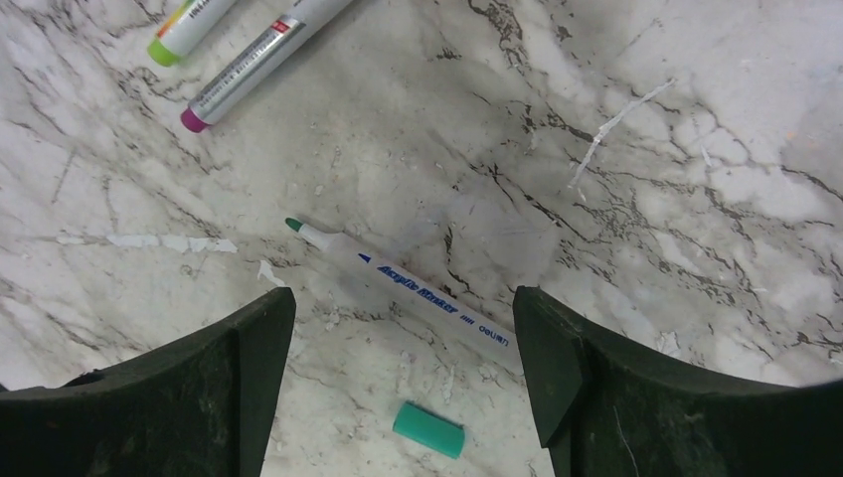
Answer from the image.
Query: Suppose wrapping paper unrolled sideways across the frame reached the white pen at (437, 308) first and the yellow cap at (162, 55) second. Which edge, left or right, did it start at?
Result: right
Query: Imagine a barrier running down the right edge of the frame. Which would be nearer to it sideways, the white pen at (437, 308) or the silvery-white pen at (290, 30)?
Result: the white pen
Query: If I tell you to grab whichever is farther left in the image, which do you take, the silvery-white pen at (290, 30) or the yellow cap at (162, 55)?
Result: the yellow cap
